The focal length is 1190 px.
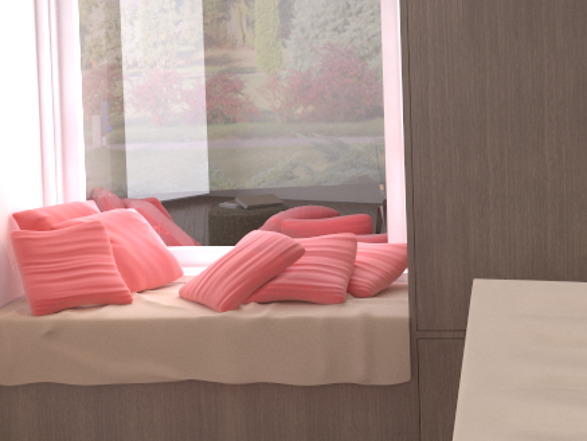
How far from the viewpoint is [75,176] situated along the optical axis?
461 centimetres

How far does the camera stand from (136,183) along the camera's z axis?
4.60 metres

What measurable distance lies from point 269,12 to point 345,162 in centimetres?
63

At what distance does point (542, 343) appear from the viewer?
295cm

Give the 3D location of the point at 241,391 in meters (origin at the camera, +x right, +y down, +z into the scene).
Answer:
(-0.17, 0.55, 3.88)

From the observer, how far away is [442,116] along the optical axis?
12.0 ft

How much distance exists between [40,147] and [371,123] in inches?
49.3

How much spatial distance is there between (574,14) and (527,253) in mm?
745

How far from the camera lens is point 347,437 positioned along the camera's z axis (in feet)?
12.6

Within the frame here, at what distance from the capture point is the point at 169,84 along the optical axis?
14.8 ft

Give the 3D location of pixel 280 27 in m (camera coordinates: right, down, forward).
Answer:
(-0.05, -0.72, 4.43)

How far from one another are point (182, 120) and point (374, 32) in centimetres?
80

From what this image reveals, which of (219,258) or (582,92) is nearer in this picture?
(582,92)

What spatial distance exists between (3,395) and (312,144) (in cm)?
142

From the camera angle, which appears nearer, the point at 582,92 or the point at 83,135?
the point at 582,92

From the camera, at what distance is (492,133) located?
365 cm

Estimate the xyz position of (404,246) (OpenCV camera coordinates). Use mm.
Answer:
(399, 92, 4281)

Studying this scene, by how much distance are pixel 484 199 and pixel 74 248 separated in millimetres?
1421

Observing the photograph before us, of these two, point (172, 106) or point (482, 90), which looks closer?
point (482, 90)

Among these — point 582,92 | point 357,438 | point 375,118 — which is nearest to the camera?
point 582,92

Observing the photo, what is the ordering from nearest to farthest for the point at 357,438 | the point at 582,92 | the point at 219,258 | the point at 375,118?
the point at 582,92
the point at 357,438
the point at 219,258
the point at 375,118

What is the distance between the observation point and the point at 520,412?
288cm

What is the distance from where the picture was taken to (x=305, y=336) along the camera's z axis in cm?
380
